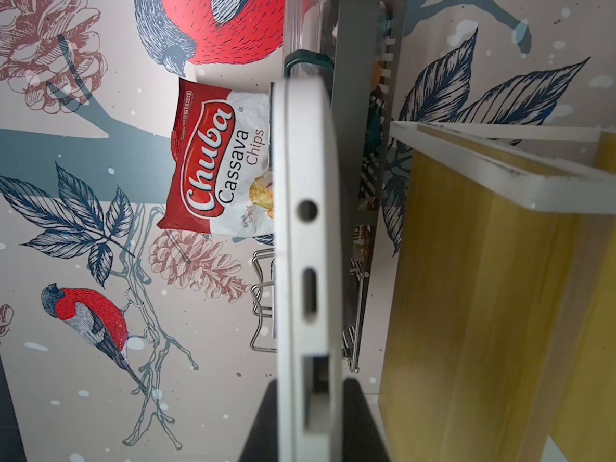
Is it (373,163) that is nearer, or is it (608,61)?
(373,163)

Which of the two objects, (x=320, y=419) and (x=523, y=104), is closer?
(x=320, y=419)

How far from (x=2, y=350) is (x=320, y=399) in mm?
770

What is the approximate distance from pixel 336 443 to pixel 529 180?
0.357ft

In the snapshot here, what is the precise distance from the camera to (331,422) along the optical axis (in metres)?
0.065

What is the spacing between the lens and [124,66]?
456 millimetres

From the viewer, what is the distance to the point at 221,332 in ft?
2.077

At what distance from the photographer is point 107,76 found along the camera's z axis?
1.508ft

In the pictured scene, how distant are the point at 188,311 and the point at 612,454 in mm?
554

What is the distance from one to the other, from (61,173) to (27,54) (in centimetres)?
15.1

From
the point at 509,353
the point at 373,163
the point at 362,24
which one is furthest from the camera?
the point at 373,163

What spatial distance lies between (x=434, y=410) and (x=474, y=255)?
11.7 centimetres

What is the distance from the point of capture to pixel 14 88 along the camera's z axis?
458 mm

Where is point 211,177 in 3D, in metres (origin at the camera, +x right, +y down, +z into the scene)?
(-0.113, -0.060, 0.409)

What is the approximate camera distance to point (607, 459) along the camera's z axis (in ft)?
1.027

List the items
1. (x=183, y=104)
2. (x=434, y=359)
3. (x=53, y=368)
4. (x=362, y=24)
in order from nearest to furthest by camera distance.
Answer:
(x=434, y=359), (x=362, y=24), (x=183, y=104), (x=53, y=368)

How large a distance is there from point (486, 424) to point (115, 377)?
25.67 inches

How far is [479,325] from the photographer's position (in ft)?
0.662

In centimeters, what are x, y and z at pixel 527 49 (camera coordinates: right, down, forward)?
(30.9, -23.9, 46.8)

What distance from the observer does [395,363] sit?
0.355m

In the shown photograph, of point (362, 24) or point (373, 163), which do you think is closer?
point (362, 24)

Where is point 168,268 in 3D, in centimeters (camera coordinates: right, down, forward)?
(-22.6, 5.5, 58.1)

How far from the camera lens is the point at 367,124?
13.29 inches
